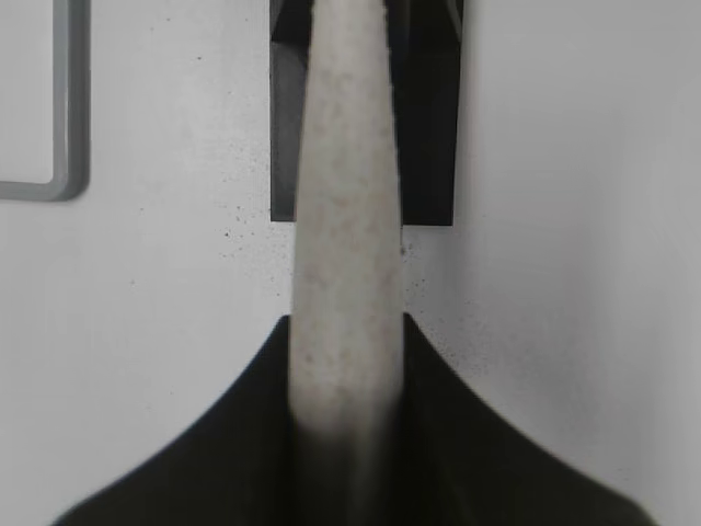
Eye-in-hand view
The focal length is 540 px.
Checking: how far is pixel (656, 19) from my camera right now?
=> From the viewpoint of this photo, pixel (656, 19) is 21.7cm away.
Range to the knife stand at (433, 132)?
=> The camera depth at the knife stand at (433, 132) is 22.3cm.
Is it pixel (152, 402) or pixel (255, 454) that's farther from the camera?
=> Of pixel (152, 402) and pixel (255, 454), the camera is farther from pixel (152, 402).
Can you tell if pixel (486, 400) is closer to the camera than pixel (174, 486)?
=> No.
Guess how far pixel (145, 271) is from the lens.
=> In this image, the depth of pixel (145, 271) is roughly 24.1cm.
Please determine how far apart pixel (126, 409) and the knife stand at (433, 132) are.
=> Pixel (126, 409) and the knife stand at (433, 132) sit about 18.7cm from each other.
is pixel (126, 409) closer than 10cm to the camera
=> No.
